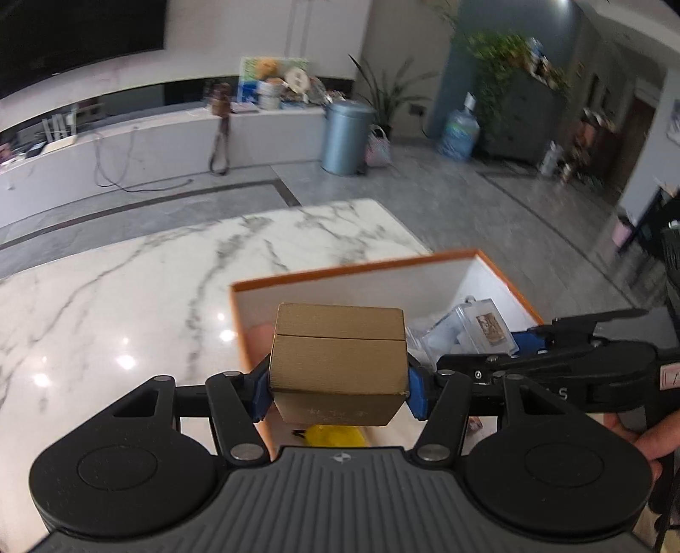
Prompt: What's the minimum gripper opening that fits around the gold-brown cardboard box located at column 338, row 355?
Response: About 5.6 cm

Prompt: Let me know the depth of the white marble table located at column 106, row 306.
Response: About 34.8 cm

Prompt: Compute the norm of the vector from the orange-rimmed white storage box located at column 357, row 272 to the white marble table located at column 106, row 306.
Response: About 34.2 cm

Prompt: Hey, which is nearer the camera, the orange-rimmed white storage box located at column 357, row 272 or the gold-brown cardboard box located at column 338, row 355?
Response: The gold-brown cardboard box

